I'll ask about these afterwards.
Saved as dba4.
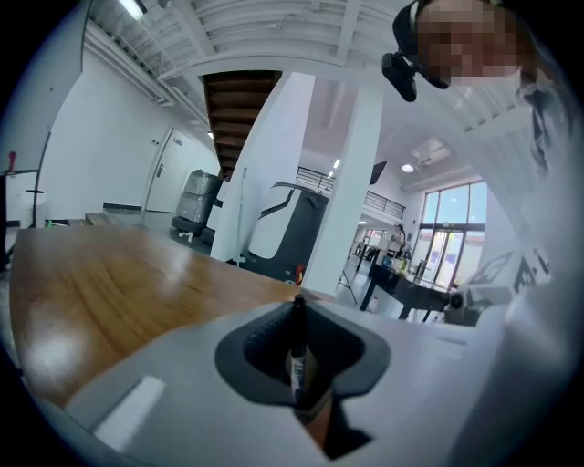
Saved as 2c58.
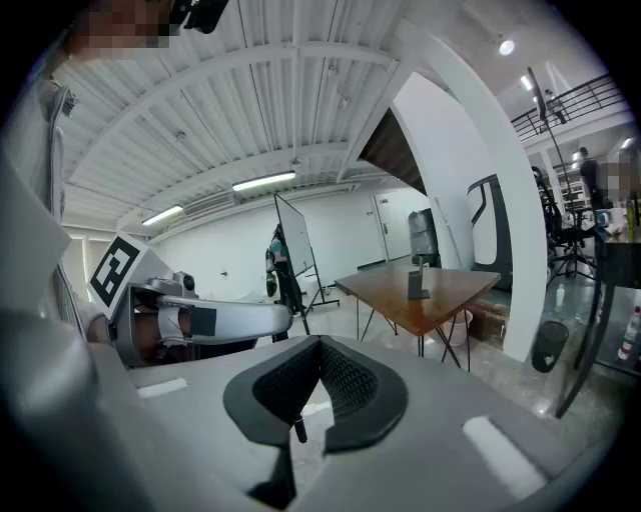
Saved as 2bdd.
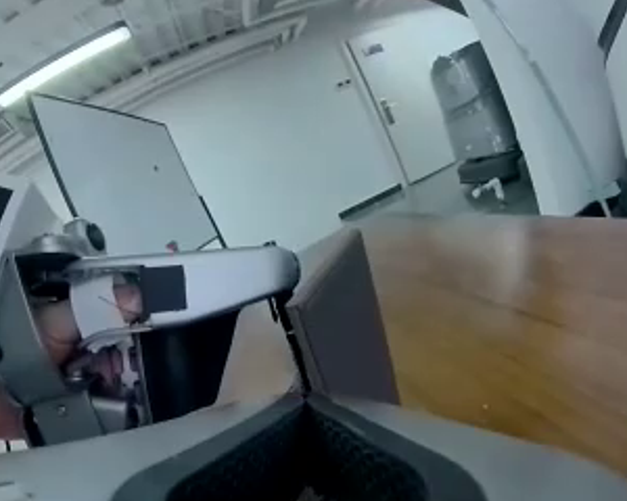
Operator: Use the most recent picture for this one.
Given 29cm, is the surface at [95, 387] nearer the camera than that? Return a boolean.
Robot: True
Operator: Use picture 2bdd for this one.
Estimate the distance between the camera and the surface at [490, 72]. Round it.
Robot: Somewhere near 193cm.
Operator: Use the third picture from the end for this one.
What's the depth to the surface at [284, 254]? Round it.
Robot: 128cm from the camera.
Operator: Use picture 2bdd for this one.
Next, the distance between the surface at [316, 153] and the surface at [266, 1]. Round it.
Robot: ~170cm
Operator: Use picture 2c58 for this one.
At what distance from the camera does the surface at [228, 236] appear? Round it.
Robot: Looks like 352cm.
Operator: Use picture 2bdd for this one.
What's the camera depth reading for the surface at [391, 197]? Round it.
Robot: It's roughly 372cm from the lens.
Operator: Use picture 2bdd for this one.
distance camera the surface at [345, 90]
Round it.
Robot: It's about 349cm away.
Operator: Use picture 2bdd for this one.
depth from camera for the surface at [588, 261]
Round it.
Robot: Estimated at 29cm.
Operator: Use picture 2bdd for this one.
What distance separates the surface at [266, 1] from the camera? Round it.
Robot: 253cm from the camera.
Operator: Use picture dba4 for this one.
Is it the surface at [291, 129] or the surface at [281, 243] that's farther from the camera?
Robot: The surface at [291, 129].
